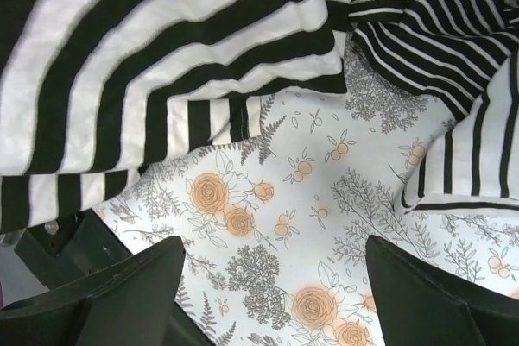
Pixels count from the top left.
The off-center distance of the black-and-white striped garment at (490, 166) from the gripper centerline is 6.0 inches right.
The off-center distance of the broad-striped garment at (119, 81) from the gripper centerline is 4.1 inches left.
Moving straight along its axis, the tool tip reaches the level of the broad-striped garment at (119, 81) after 4.9 inches.
